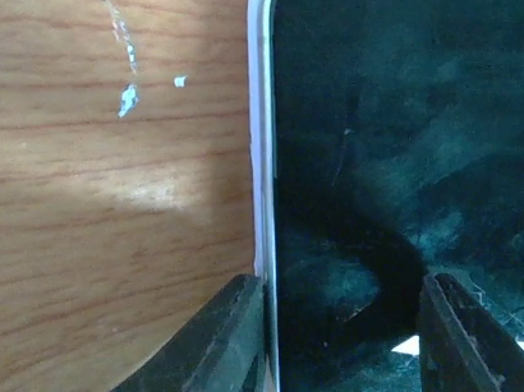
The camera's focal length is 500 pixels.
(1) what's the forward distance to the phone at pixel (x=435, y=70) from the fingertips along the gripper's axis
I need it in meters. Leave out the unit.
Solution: 0.021
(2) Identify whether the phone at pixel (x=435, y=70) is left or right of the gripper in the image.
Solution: right
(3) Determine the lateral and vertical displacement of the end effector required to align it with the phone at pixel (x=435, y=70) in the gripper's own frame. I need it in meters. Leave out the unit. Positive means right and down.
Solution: [0.018, -0.040]
